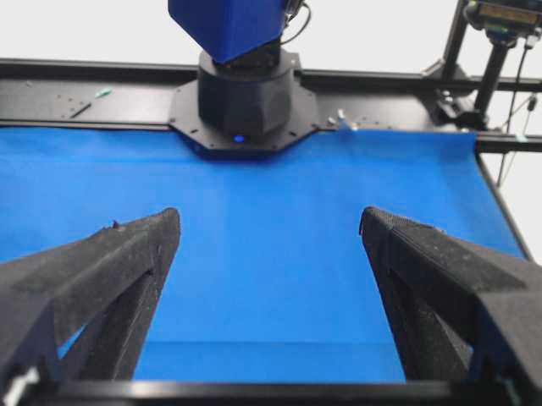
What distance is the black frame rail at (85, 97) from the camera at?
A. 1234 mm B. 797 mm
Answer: B
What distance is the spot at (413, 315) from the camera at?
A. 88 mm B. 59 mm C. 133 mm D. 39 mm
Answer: C
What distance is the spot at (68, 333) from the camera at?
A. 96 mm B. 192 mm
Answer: A
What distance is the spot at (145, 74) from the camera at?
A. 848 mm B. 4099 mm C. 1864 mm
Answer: A
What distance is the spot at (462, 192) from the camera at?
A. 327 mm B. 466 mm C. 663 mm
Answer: C
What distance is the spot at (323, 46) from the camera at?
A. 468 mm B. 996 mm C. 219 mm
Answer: B
